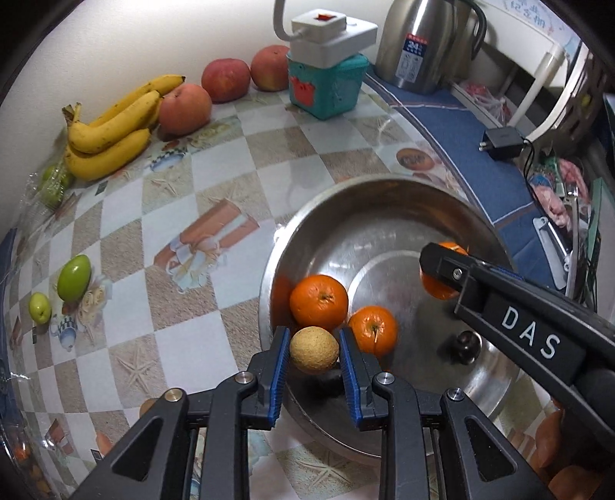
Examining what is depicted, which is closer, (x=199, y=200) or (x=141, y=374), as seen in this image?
(x=141, y=374)

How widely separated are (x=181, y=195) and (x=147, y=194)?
49mm

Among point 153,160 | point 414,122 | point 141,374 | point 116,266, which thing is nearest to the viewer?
point 141,374

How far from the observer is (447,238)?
201mm

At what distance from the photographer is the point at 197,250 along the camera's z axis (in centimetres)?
18.9

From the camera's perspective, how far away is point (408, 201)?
19.6 centimetres

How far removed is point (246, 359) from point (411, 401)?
13.3 cm

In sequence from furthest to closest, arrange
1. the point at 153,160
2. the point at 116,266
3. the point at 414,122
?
the point at 414,122, the point at 153,160, the point at 116,266

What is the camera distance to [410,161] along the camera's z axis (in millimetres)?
235

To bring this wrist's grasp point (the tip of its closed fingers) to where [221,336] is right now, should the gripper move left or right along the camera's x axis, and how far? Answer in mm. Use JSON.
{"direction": "left", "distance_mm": 69}

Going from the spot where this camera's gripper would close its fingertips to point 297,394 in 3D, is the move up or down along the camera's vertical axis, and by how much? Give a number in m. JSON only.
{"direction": "down", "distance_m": 0.042}

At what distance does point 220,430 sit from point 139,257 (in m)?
0.204

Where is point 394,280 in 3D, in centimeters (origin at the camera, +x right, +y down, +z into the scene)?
(7.0, 0.8, 18.9)

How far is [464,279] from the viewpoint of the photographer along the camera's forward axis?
0.089 metres

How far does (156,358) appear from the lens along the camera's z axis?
0.158 m

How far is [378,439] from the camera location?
5.22 inches

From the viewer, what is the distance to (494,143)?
9.28 inches

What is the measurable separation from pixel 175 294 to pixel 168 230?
0.064 m

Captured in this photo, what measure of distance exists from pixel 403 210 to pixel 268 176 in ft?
0.435

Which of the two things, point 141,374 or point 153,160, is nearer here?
point 141,374

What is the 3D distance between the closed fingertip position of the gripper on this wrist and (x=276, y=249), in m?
0.061

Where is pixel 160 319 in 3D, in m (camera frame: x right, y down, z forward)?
(-0.128, 0.041, 0.169)

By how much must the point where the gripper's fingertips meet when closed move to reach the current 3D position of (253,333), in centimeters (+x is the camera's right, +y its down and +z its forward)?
(-4.4, 1.3, 4.0)

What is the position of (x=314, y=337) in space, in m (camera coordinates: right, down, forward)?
(0.001, 0.033, 0.114)

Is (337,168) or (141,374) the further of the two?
(337,168)

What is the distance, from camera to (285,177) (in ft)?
0.705

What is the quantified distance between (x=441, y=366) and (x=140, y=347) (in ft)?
0.855
